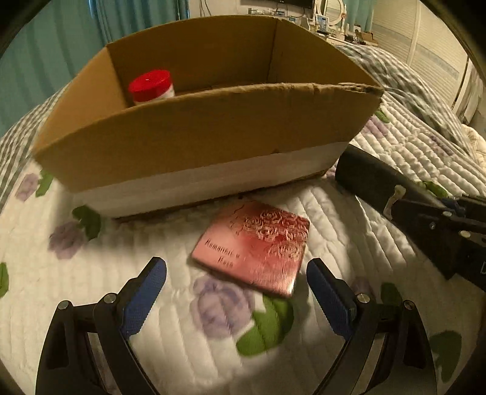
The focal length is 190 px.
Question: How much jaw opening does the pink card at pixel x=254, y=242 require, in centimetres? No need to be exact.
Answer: Around 7 centimetres.

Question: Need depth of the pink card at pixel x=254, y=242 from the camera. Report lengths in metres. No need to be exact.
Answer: Around 0.12 metres.

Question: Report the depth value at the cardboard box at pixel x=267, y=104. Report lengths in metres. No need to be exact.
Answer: Around 0.07 metres.

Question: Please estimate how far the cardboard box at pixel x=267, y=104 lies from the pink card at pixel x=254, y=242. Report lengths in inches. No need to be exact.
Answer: Around 3 inches.

